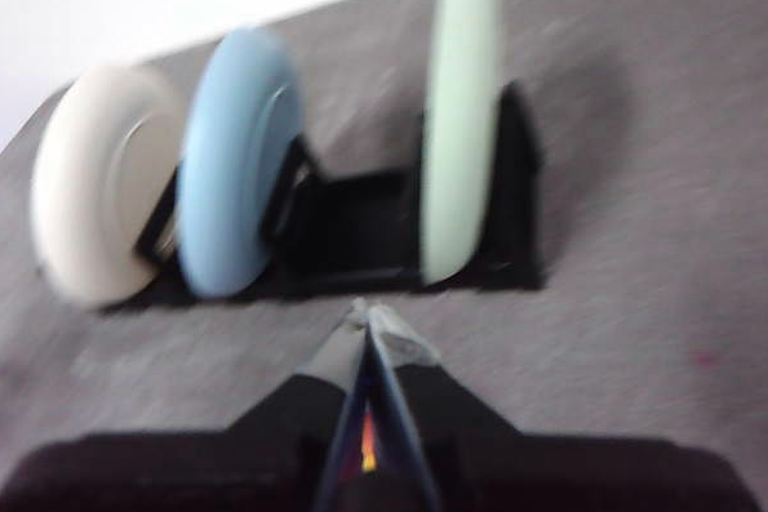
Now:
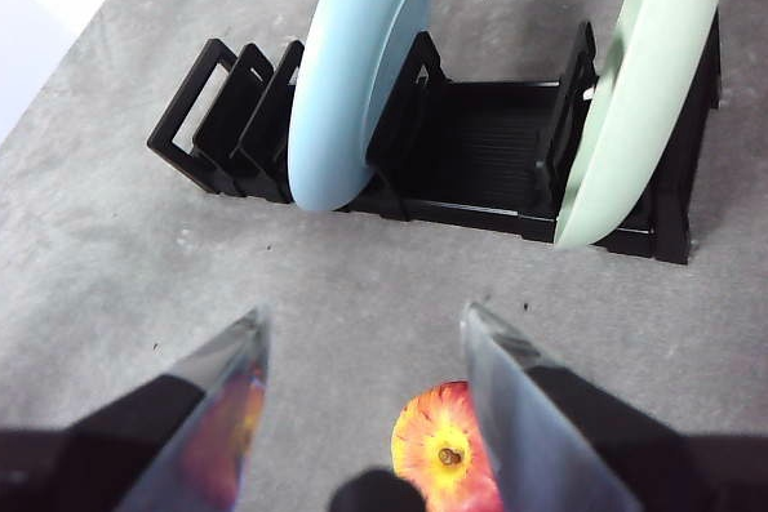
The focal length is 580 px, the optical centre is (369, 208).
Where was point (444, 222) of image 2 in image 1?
[339, 293]
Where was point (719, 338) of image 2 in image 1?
[578, 343]
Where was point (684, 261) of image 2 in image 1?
[539, 288]
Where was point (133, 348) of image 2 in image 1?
hidden
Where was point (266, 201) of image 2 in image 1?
[167, 311]
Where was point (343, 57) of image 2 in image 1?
[229, 138]
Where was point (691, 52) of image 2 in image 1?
[488, 92]
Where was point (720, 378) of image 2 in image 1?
[586, 376]
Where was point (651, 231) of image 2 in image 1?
[508, 264]
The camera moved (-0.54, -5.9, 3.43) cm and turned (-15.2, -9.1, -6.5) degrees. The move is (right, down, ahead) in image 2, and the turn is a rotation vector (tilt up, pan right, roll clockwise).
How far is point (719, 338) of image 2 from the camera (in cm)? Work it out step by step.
Match in image 1: (578, 343)
Lens distortion: small
Corrected for the turn = (578, 343) rotated by (15.2, 9.1, 6.5) degrees = (672, 220)
Parallax in y = 220 - 338 = -118 px
Pixels from centre = 220 - 208 = 12 px
Depth = (focal length * move down - pixels from centre * move ahead) / parallax = (580 * (-5.9) - 12 * 3.43) / (-118) = (-3422 - 41.16) / (-118) = -3463.16 / (-118) = 29.3 cm
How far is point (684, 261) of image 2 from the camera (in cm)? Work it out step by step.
Match in image 1: (539, 288)
Lens distortion: small
Corrected for the turn = (539, 288) rotated by (15.2, 9.1, 6.5) degrees = (642, 159)
Parallax in y = 159 - 261 = -102 px
Pixels from centre = 159 - 208 = -49 px
Depth = (focal length * move down - pixels from centre * move ahead) / parallax = (580 * (-5.9) - (-49) * 3.43) / (-102) = (-3422 - (-168.07)) / (-102) = -3253.93 / (-102) = 31.9 cm
